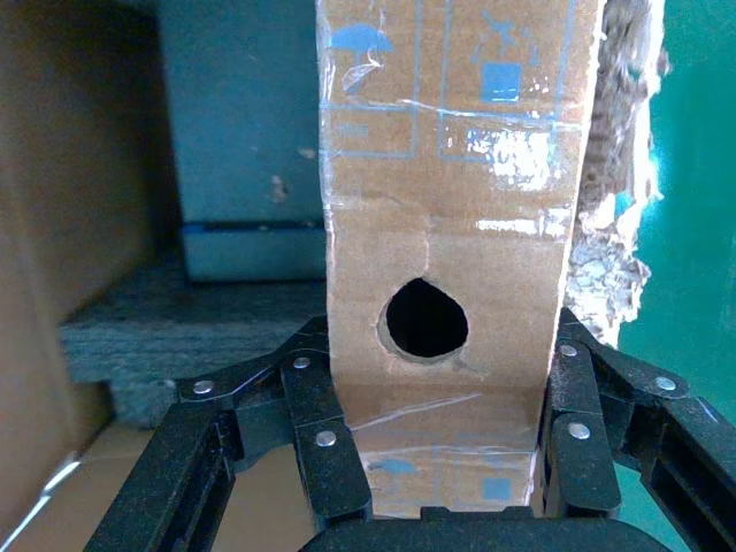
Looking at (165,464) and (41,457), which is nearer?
(165,464)

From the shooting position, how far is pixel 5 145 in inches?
11.31

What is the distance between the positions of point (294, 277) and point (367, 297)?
0.980 ft

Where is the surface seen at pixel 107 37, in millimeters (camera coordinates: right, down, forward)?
(-181, -167, 369)

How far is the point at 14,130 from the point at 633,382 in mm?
330

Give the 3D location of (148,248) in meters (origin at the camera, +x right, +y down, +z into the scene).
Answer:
(-0.177, -0.022, 0.426)

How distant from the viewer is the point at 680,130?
0.36 m

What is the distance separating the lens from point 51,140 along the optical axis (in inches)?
12.58

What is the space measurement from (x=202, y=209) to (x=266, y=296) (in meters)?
0.09

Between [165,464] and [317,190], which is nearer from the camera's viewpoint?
[165,464]

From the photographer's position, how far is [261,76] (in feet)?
1.21

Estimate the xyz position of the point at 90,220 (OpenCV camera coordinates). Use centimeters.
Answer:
(-18.5, -3.7, 35.5)

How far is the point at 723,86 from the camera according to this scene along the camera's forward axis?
35.2cm

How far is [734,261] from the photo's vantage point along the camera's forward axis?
0.40 meters

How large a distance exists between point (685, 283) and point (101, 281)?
1.519 feet

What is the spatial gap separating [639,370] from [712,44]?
35.6 cm

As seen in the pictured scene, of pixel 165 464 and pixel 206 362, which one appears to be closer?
pixel 165 464

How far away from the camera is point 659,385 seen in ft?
0.33

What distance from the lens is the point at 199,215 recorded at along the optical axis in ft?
1.30

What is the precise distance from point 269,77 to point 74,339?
0.22 metres

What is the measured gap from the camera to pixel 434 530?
2.77 inches
